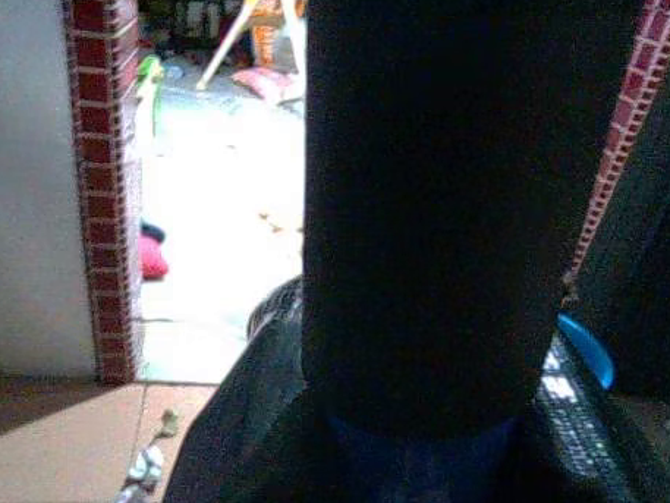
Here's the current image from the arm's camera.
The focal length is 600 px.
Q1. In this image, is the spot at (x=125, y=430) over 90 centimetres away from the camera?
A1. yes

Q2. Going by depth from the camera, is the spot at (x=534, y=475) the nearer one relative to the spot at (x=75, y=31)?
A2. yes

Q3. Give me the depth of the spot at (x=440, y=500).
A3. 6 centimetres

Q4. Which would the camera see as farther away: the spot at (x=569, y=471) or the spot at (x=126, y=475)?
A4. the spot at (x=126, y=475)

Q5. what is distance of the spot at (x=120, y=128) to the camera
A5. 98 centimetres

